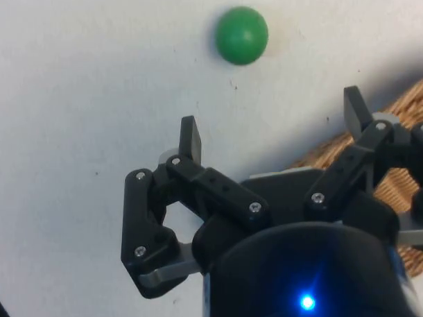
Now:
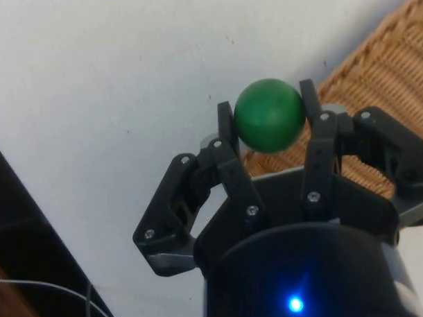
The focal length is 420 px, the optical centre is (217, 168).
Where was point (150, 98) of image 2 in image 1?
[130, 139]
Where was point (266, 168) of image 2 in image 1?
hidden
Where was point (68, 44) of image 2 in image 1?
[37, 71]
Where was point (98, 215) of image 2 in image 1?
[42, 262]
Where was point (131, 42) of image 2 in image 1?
[118, 77]
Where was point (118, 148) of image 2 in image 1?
[82, 191]
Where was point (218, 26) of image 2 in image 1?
[224, 71]
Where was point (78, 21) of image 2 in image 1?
[54, 46]
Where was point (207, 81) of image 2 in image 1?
[201, 126]
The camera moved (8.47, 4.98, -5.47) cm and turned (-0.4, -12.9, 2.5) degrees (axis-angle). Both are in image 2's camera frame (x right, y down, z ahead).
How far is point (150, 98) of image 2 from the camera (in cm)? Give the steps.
Same point in image 1: (130, 139)
Lens distortion: small
With the camera's turn undone = (130, 139) rotated by (0.4, 12.9, -2.5) degrees = (225, 138)
Parallax in x = 225 - 150 = 75 px
Pixels from centre = 225 - 217 = 8 px
Depth = (focal length × move right - pixels from centre × move ahead) / parallax = (420 × 8.47 - 8 × (-5.47)) / 75 = (3557.4 - (-43.76)) / 75 = 3601.16 / 75 = 48.0 cm
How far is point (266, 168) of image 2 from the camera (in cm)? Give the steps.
Same point in image 1: hidden, so can't triangulate
Depth by eye ≈ 50.2 cm
